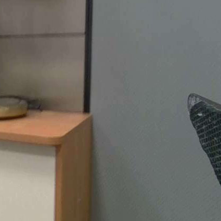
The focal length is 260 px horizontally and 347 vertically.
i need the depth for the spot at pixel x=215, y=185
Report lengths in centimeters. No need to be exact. 69 cm
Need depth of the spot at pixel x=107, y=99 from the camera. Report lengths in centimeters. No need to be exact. 71 cm
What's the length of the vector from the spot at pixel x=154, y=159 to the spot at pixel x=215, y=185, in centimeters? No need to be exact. 15 cm
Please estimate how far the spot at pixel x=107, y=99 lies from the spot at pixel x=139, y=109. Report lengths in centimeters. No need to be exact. 9 cm
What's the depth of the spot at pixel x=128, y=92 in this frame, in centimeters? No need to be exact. 70 cm
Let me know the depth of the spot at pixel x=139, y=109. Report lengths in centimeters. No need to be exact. 70 cm
